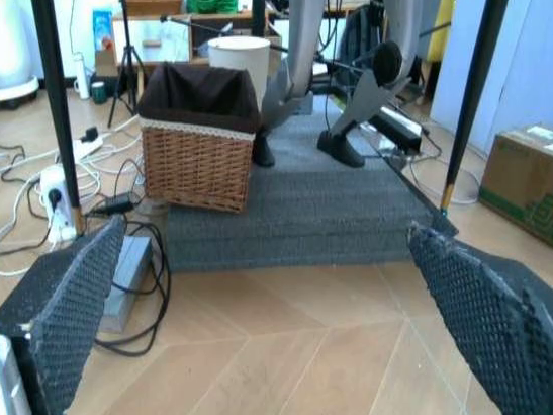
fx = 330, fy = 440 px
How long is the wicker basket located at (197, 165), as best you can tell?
About 0.286 m

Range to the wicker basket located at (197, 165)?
About 0.889 m

